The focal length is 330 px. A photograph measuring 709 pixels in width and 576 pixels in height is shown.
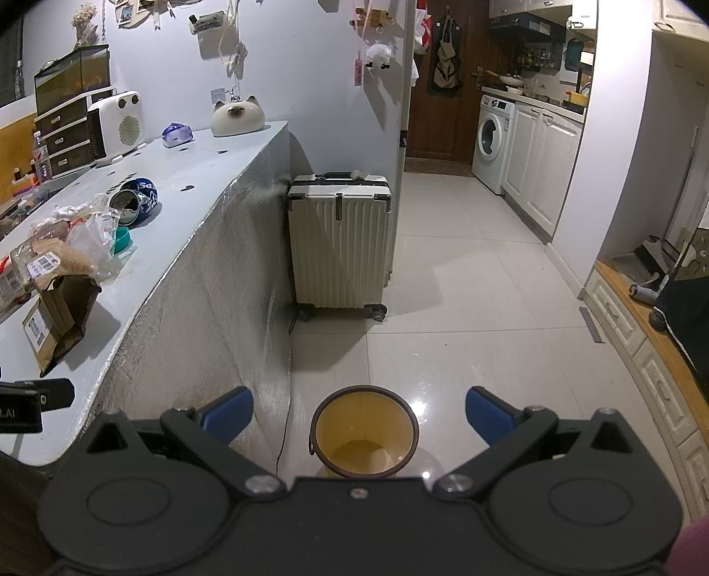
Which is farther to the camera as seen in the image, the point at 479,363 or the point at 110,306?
the point at 479,363

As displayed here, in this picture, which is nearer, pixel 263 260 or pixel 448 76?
pixel 263 260

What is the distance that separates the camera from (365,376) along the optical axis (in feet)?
3.738

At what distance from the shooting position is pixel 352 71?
0.917m

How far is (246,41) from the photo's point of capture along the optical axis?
80.8 centimetres

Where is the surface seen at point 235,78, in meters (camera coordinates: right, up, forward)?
(-0.453, 0.814, 0.898)

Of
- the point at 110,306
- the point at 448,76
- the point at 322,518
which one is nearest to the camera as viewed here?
the point at 322,518

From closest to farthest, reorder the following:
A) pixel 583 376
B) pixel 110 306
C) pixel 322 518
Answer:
pixel 322 518, pixel 110 306, pixel 583 376

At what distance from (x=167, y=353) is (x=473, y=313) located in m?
1.298

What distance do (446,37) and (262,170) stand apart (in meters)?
2.869

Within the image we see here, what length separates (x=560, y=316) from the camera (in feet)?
4.614

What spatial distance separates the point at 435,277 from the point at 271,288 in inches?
37.66

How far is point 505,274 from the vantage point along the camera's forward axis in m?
1.655

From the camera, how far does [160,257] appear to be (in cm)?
33.7

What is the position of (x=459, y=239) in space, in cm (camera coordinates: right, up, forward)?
(57.9, 41.1, 189.9)

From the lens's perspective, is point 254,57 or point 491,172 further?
point 491,172

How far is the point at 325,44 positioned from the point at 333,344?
1.102m

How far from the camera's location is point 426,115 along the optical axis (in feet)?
9.073

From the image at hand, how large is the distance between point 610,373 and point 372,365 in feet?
3.472

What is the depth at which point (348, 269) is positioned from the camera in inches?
47.07

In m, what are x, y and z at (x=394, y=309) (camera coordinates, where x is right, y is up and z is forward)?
(0.134, -0.003, 1.411)

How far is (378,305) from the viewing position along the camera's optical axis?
52.25 inches

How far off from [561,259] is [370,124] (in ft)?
4.421
